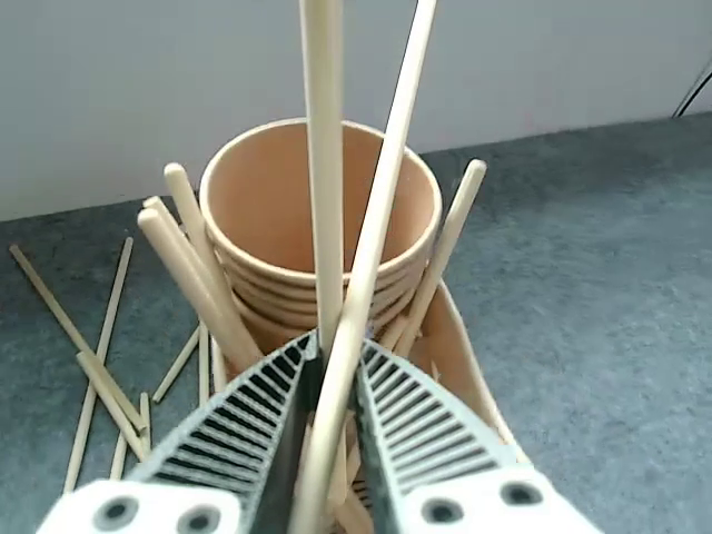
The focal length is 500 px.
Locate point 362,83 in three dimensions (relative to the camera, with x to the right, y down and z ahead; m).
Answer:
(0.005, -0.151, 0.419)

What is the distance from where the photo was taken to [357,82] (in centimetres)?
41.6

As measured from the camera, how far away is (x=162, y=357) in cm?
31.7

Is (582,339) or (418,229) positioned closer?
(418,229)

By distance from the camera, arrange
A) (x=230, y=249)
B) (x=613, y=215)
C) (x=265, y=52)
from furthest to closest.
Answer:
(x=613, y=215), (x=265, y=52), (x=230, y=249)

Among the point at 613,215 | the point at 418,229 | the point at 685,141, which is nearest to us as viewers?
the point at 418,229

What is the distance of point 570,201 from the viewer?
0.463 m

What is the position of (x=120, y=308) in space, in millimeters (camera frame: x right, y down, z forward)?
(-160, 29, 342)

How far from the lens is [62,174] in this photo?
14.98 inches

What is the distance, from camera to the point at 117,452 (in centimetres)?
27.3

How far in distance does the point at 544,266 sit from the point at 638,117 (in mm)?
303

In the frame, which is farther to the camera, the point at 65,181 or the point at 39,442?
the point at 65,181

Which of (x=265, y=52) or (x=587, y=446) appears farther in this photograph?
(x=265, y=52)

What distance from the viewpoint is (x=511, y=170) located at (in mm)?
490

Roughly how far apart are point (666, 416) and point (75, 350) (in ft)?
1.223

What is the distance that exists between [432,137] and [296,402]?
41.7cm

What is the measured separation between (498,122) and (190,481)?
1.612 ft

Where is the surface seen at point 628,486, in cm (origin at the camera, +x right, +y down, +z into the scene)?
(15.2, 12.4, 28.2)

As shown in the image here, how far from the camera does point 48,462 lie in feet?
0.879

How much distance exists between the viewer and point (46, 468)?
26.5 cm

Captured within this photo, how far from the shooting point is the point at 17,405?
289 mm

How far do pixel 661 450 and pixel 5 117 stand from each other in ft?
1.536

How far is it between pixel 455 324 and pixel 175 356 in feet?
0.697
